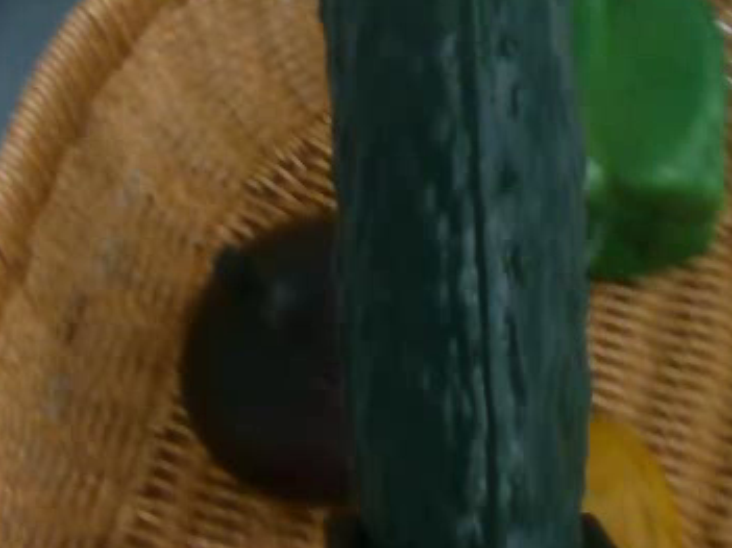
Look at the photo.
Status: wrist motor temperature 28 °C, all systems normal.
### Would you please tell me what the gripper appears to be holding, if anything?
A long, dark green cucumber

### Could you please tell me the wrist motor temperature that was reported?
The reported wrist motor temperature is 28 °C.

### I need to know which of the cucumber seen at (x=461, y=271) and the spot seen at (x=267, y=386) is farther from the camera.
The spot seen at (x=267, y=386).

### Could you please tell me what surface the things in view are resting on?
They are in a woven, light brown wicker basket.

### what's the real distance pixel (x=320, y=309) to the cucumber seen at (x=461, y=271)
17.6 centimetres.

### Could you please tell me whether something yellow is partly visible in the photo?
Yes, it is.

